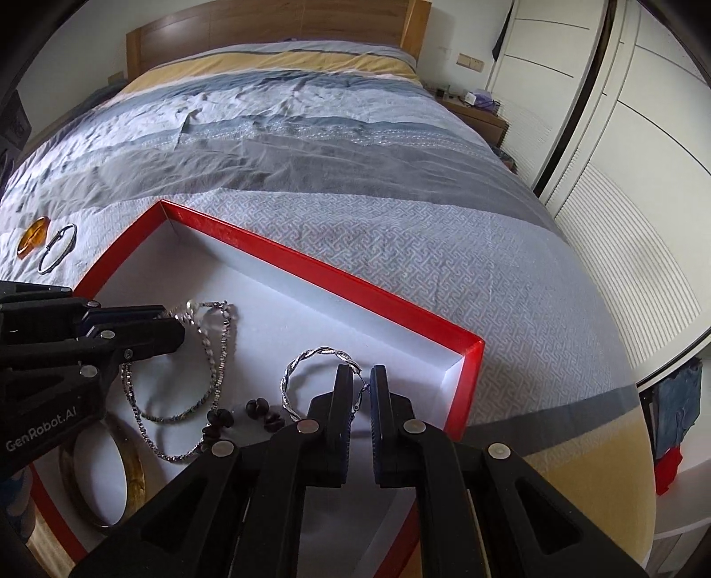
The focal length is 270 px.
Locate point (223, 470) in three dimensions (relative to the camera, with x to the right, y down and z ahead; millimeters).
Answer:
(-36, 44, 55)

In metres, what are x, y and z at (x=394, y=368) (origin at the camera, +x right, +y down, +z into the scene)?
(0.016, 0.032, 0.132)

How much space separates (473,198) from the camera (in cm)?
25.0

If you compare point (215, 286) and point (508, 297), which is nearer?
point (215, 286)

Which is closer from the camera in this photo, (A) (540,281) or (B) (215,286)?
(B) (215,286)

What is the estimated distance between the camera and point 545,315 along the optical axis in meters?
0.174

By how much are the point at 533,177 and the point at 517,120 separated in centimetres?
37.1

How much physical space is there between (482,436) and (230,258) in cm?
16.9

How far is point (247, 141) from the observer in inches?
10.74

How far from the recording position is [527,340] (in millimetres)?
158

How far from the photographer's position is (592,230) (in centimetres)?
70.1

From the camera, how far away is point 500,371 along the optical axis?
5.59 inches

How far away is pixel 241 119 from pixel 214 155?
15.9 cm

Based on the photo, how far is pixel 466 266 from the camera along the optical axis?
0.609 feet

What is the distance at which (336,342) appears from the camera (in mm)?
137

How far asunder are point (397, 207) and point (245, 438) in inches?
7.72

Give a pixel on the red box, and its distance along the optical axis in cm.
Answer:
(320,274), 12.2 cm

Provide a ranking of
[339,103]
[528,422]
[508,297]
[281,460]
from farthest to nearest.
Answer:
[339,103], [508,297], [528,422], [281,460]
